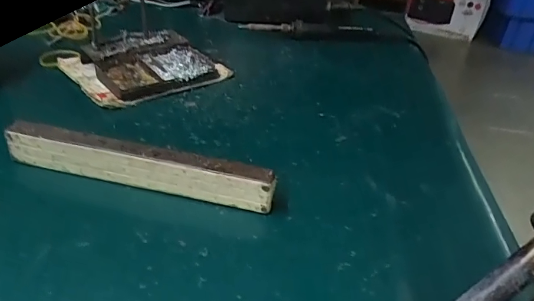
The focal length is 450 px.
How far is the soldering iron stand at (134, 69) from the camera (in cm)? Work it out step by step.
Edge pixels: (57, 58), (233, 75)
Physical span ≈ 18.9 cm
Apparent span = √((233 − 57)² + (75 − 58)²) = 177 px
Depth = focal length × physical span ÷ apparent span = 450 × 18.9 ÷ 177 = 48.1 cm
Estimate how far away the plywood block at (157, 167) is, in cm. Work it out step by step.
Edge pixels: (5, 136), (273, 192)
Physical span ≈ 19.8 cm
Apparent span = √((273 − 5)² + (192 − 136)²) = 274 px
Depth = focal length × physical span ÷ apparent span = 450 × 19.8 ÷ 274 = 32.5 cm
